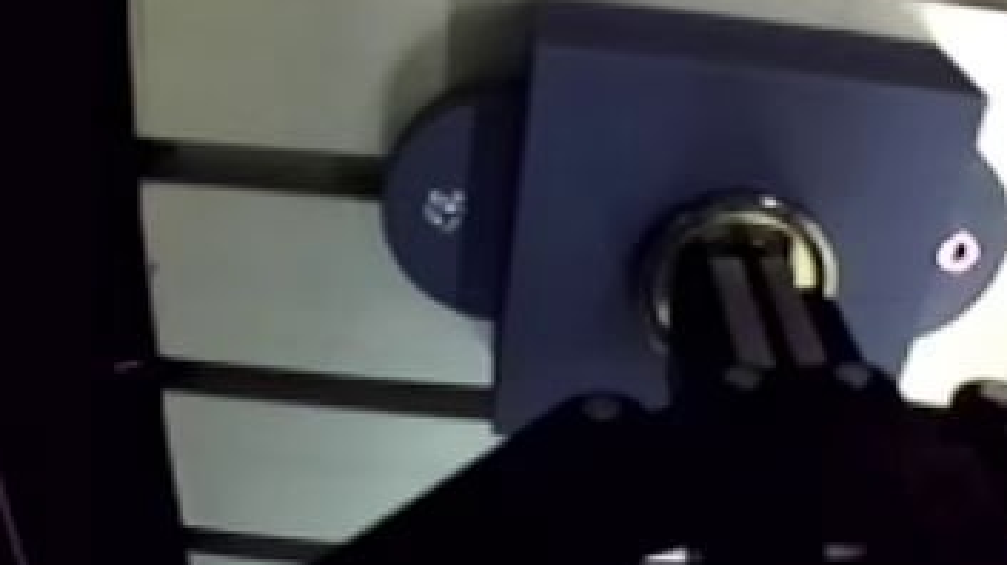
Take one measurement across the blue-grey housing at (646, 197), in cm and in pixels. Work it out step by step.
Real size ~ 10.3 cm
Opposite edges: (387, 236), (979, 147)
Size in pixels = sqrt((979 - 387)**2 + (236 - 147)**2) = 599 px
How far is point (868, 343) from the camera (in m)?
0.188
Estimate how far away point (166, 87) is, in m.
0.187
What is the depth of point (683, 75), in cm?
16.5
